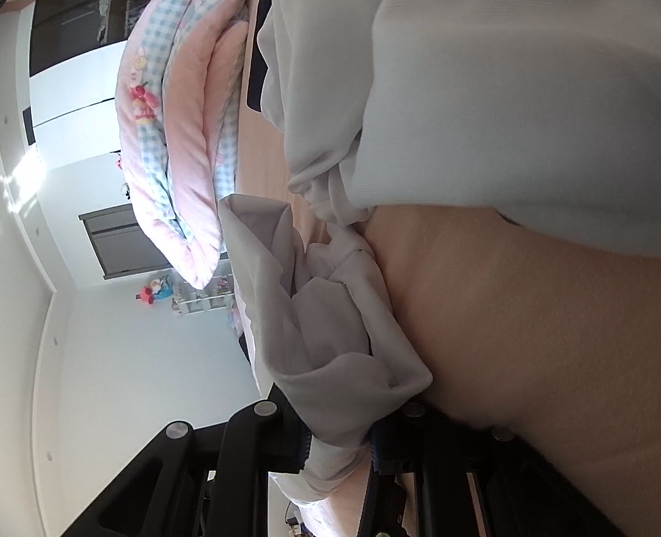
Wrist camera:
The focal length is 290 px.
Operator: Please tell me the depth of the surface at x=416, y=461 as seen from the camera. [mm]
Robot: Approx. 60 millimetres
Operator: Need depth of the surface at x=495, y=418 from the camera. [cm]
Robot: Approx. 5.7 centimetres
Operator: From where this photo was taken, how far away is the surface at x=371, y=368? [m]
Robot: Approx. 0.074 metres
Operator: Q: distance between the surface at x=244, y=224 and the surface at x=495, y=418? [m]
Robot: Approx. 0.117 metres
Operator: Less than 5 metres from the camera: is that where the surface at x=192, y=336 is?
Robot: Yes
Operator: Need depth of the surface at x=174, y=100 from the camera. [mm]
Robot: Approx. 506 millimetres
